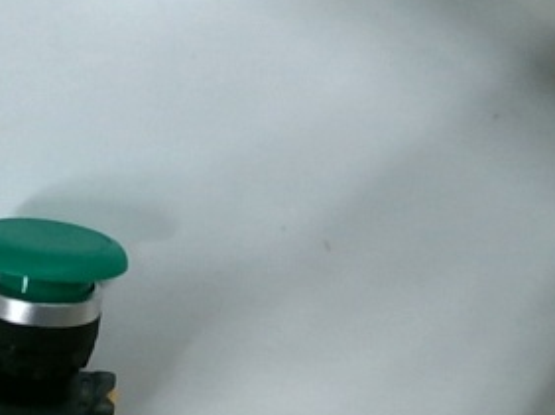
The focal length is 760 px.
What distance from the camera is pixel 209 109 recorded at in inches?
7.71

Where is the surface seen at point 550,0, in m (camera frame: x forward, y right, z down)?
(0.198, 0.067, -0.052)

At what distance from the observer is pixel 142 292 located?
0.199 meters

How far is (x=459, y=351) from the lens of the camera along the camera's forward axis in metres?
0.217

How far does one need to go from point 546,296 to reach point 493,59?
0.218 ft

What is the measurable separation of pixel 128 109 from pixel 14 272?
5.6 centimetres

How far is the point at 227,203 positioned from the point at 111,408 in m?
0.060

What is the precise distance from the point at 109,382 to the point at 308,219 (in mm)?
66

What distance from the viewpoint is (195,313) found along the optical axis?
0.202 metres

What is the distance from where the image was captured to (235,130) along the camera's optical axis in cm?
19.8

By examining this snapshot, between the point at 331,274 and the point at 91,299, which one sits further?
the point at 331,274

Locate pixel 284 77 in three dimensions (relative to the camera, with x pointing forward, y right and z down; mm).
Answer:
(199, 1, -34)

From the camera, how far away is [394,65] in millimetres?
204

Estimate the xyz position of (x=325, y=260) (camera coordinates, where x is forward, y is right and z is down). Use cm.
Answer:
(20.7, 1.2, 1.4)

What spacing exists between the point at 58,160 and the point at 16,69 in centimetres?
2.5

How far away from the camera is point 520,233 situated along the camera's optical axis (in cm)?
21.6

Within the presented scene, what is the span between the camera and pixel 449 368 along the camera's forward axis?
218 mm

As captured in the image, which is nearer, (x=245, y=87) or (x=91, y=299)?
(x=91, y=299)

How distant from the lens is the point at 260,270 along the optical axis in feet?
0.670

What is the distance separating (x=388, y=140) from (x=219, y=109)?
4.6 centimetres
